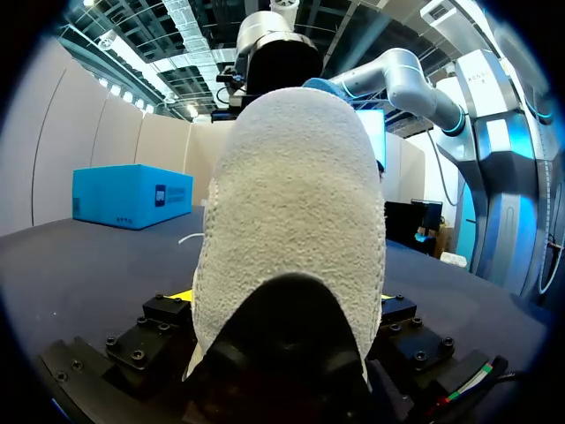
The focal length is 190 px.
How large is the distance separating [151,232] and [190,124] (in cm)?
262.7

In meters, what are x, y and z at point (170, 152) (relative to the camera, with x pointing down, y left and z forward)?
(-0.888, 1.533, 2.166)

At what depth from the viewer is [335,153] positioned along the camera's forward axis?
0.059 m

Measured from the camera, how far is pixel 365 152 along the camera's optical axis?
0.063 meters

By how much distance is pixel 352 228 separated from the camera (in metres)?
0.054

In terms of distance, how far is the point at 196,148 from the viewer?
2343mm

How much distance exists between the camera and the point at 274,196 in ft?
0.179

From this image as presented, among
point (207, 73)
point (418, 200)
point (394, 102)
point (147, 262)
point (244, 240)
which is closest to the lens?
point (244, 240)

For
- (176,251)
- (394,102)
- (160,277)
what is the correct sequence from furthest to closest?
(394,102) → (176,251) → (160,277)

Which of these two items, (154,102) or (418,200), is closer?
(418,200)

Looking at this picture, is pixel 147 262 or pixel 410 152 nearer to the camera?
pixel 147 262

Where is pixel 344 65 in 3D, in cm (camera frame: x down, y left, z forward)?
(-312.7, -132.4, 277.8)

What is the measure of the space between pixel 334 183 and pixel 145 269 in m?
0.221

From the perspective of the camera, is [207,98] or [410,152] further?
[207,98]

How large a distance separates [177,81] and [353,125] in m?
5.978

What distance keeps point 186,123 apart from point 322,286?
292.8cm

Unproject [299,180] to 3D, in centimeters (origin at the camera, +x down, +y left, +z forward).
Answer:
(-1.1, -0.6, 5.5)

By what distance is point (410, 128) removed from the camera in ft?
10.394

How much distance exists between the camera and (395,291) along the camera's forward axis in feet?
0.577

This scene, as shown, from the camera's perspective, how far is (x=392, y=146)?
2109mm

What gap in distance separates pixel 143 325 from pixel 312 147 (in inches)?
3.70

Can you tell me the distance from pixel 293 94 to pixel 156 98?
643.2 cm

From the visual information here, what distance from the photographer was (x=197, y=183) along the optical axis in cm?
240.9
